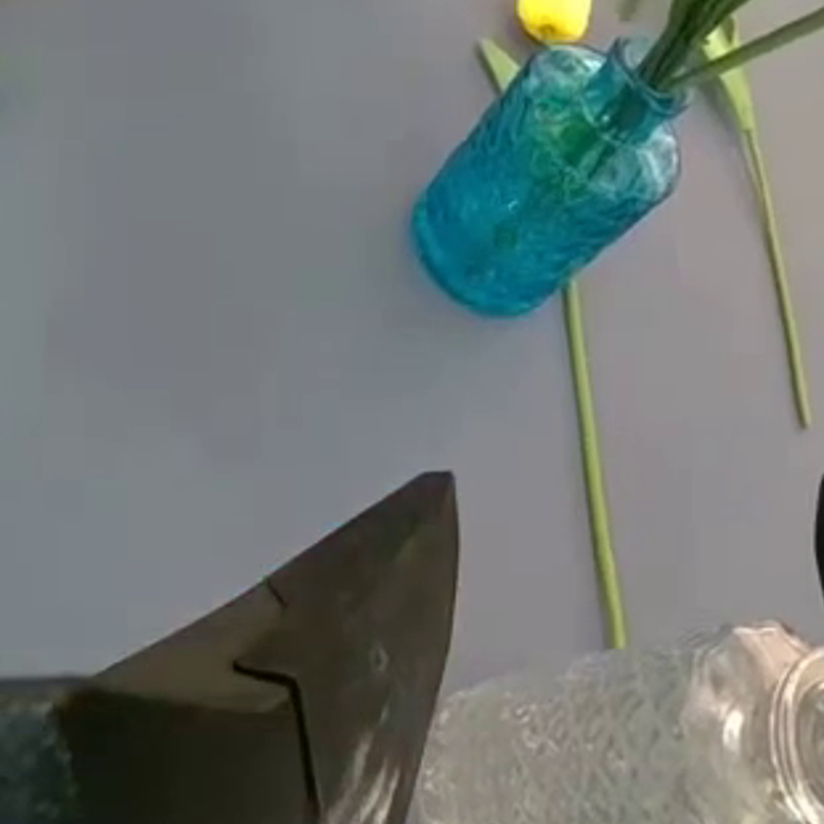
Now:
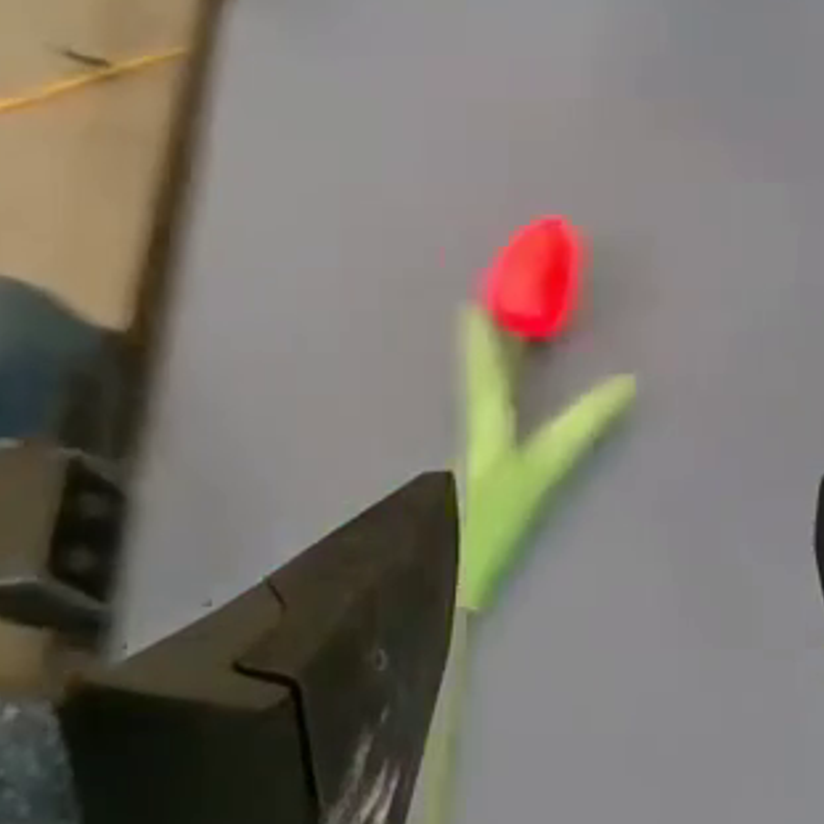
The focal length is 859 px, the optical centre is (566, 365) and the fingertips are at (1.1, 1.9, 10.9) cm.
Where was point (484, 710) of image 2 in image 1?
out of view
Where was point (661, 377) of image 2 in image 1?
[19, 64]
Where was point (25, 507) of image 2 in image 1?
out of view
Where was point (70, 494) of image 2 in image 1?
out of view
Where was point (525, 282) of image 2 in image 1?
out of view
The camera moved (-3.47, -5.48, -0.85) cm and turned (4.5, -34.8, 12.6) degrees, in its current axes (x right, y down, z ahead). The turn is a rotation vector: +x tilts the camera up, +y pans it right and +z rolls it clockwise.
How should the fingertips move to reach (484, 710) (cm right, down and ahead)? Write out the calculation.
Same point in image 1: out of view, so can't triangulate
Estimated depth ≈ 26.1 cm
Right of the camera = (x − centre x) × depth ÷ focal length = (484 − 566) × 26.1 ÷ 859 = -2.5 cm
Down from the camera = (y − centre y) × depth ÷ focal length = (710 − 365) × 26.1 ÷ 859 = 10.5 cm
From the fingertips = (right, down, depth) − fingertips = (-2.5, 10.5, 26.1) − (1.1, 1.9, 10.9) = (-3.6, 8.6, 15.2) cm
Would the fingertips close on that exact spot? no
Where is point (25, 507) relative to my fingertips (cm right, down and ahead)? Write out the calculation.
Same point in image 1: out of view, so can't triangulate
Estimated depth ≈ 24.0 cm
Right of the camera ≈ -15.3 cm
Down from the camera ≈ 4.0 cm
From the fingertips = (right, down, depth) − fingertips = (-15.3, 4.0, 24.0) − (1.1, 1.9, 10.9) = (-16.4, 2.1, 13.1) cm
Would the fingertips close on that exact spot? no
